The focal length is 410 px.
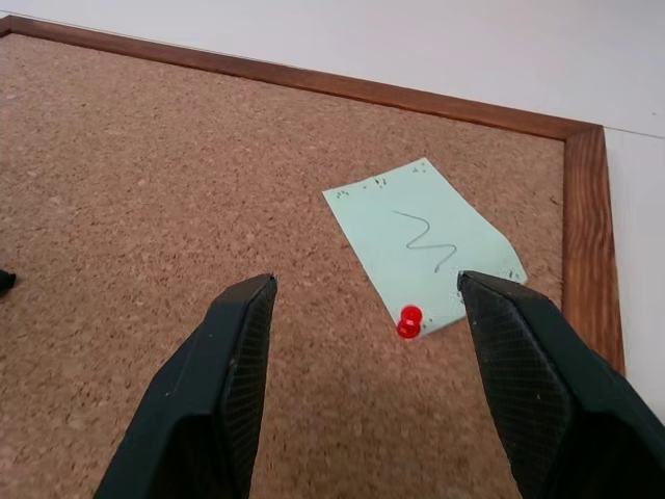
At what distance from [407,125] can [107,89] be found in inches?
6.88

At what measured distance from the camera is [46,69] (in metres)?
0.251

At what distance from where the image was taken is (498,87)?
0.252 metres

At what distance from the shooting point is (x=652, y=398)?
0.429ft

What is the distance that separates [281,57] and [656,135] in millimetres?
230

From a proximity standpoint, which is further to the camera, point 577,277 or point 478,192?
point 478,192

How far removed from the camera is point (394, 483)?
10.9cm

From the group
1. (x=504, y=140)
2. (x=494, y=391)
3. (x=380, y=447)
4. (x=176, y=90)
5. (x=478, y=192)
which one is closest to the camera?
(x=494, y=391)

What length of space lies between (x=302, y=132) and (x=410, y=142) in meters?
0.055

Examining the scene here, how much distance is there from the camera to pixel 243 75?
9.58 inches

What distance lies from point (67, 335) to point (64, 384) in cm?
1.8

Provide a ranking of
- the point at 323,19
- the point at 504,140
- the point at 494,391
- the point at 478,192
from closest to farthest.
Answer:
1. the point at 494,391
2. the point at 478,192
3. the point at 504,140
4. the point at 323,19

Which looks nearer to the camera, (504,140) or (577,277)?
(577,277)

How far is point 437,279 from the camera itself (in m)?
0.151

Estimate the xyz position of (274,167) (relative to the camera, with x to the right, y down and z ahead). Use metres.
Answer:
(-0.024, -0.038, 0.191)

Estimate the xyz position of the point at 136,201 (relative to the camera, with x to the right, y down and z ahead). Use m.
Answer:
(-0.083, -0.021, 0.177)

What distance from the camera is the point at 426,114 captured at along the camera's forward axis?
21.9 cm

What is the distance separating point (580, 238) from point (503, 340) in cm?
10.4

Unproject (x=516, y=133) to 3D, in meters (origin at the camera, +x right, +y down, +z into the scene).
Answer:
(0.098, -0.060, 0.208)

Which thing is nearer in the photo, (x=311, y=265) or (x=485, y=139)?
(x=311, y=265)

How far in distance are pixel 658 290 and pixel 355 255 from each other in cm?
12.0

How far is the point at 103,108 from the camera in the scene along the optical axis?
8.77 inches

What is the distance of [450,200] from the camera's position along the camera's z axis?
0.581ft
